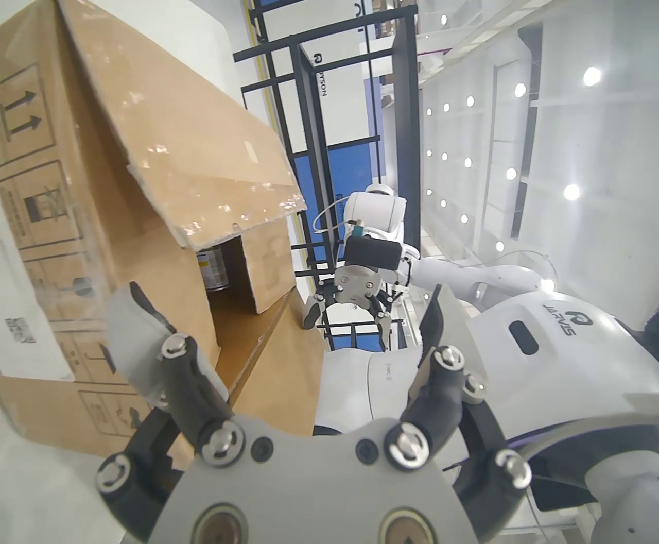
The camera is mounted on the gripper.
How much distance separates the camera from pixel x=427, y=186?
A. 4.0 m B. 2.7 m C. 1.8 m D. 5.9 m
Answer: D.
What's the range from the camera to pixel x=510, y=228?
A. 4.5 m B. 12.5 m C. 2.7 m D. 7.5 m
Answer: A.
How far does pixel x=519, y=311 lie from the point of view of this shot?
A. 0.8 m B. 3.8 m C. 1.8 m D. 0.4 m
Answer: D.
Please report the distance between the lens and pixel x=524, y=202.
A. 2.8 m B. 6.2 m C. 4.2 m D. 1.9 m
Answer: C.
Give me the range from the camera to pixel x=428, y=207.
A. 6.0 m B. 1.8 m C. 1.0 m D. 3.3 m
Answer: A.
Looking at this photo, is pixel x=259, y=347 or pixel x=149, y=494 farther from where the picture was taken?
A. pixel x=149, y=494 B. pixel x=259, y=347
Answer: B.
Straight-line distance, pixel x=427, y=186 to pixel x=428, y=207?
A. 0.8 m B. 0.5 m
Answer: B.
